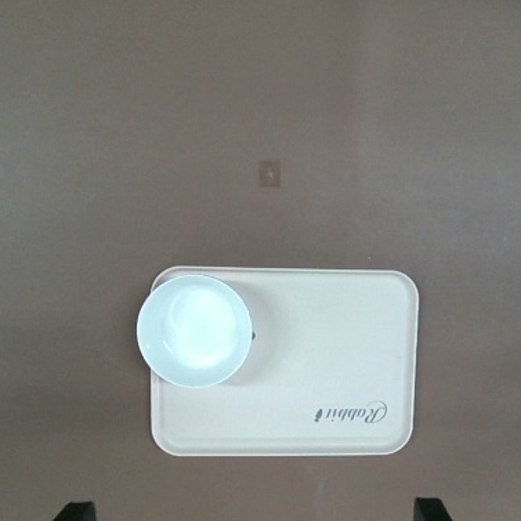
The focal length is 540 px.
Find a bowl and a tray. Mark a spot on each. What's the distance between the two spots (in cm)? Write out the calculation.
Bowl: at (194, 330), depth ≈ 59.5 cm
Tray: at (329, 371), depth ≈ 63.0 cm
Offset in the image plane ≈ 16.0 cm
Depth offset = 63.0 − 59.5 = 3.5 cm
Distance = √(offset in the image plane² + depth offset²) = √(16.0² + 3.5²) = 16.4 cm
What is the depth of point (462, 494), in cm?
66.1
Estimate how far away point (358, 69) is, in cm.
59.7
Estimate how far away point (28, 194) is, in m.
0.583
